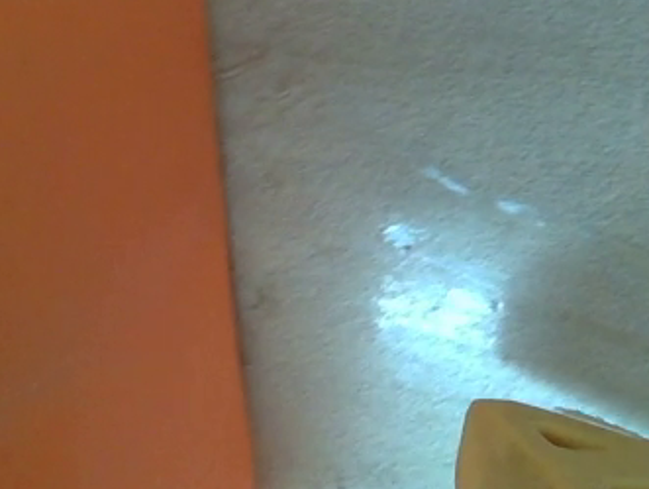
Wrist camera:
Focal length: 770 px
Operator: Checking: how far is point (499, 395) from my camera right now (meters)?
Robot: Around 0.114 m.
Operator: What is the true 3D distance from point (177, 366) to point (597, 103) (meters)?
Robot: It's about 0.064 m.
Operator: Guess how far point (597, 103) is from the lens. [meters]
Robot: Somewhere near 0.094 m.
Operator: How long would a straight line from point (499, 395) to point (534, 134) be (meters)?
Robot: Around 0.038 m, point to point.
